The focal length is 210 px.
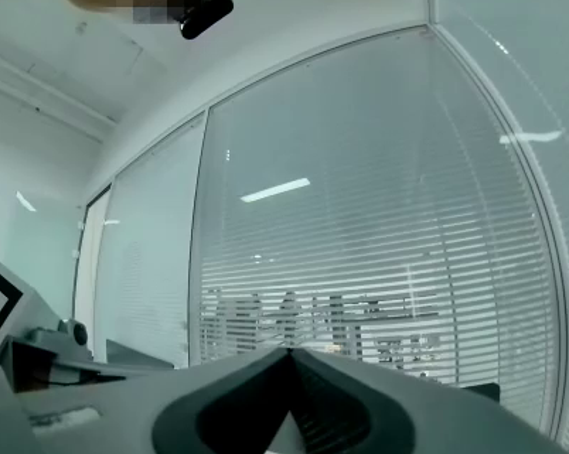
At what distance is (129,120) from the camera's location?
6.083 feet

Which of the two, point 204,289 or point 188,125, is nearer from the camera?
point 204,289

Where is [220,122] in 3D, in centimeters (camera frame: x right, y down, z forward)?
(-33.1, -54.1, 103.1)

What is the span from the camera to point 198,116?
115.5 centimetres

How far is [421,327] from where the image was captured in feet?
1.427

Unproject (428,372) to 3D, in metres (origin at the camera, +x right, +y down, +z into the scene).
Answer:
(0.347, 0.349, 0.390)

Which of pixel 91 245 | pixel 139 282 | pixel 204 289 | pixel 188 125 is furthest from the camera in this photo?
pixel 91 245

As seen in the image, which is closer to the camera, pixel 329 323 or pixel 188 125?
pixel 329 323

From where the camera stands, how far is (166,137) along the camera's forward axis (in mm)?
1267

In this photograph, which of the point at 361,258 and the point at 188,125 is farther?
the point at 188,125

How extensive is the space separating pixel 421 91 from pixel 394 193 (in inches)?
16.39

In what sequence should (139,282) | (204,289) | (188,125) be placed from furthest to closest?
(188,125), (139,282), (204,289)

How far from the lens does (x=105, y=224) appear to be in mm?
1432

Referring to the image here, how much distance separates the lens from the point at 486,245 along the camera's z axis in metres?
0.415

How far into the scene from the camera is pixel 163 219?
1014mm

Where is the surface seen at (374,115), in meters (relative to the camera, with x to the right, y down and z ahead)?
(0.303, -0.386, 0.658)

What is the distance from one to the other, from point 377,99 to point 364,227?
477mm

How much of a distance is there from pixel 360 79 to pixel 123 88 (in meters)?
2.571

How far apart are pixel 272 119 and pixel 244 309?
752 millimetres

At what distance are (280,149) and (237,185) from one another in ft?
0.727

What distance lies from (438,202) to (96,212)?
2458 millimetres

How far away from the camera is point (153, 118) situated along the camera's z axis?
4.926ft

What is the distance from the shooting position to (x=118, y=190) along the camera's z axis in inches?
57.69
